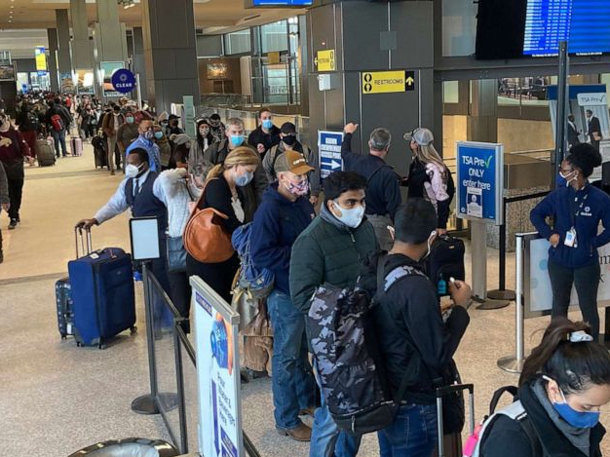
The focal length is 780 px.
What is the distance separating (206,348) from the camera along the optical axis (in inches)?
88.3

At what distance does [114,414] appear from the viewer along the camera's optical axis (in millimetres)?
5553

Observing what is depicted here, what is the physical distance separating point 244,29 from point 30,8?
1240cm

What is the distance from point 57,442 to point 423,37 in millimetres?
5932

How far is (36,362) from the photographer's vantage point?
6706 mm

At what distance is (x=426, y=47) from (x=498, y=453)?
7.25 metres

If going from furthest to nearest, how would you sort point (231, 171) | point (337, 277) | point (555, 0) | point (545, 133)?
point (545, 133), point (555, 0), point (231, 171), point (337, 277)

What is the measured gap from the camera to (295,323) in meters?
4.83

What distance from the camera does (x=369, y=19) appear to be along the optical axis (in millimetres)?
8691

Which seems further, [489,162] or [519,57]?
[519,57]

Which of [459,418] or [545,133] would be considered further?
[545,133]

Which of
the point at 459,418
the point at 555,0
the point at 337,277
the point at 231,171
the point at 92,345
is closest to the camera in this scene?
the point at 459,418

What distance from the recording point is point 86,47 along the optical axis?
37.2 metres

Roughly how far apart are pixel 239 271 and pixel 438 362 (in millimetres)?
2589

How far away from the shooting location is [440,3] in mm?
9095

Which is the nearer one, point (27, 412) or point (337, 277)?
point (337, 277)

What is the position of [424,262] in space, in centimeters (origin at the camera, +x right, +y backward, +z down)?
(95, -615, 27)

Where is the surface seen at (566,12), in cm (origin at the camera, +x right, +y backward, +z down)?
(320, -939, -265)

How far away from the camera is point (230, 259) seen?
5.79 meters

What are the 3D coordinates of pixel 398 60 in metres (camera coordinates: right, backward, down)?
(1.06, -8.79, -1.91)

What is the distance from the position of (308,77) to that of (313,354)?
6.88 meters

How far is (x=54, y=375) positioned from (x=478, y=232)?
4261 millimetres

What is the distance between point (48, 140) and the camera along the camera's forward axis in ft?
79.3
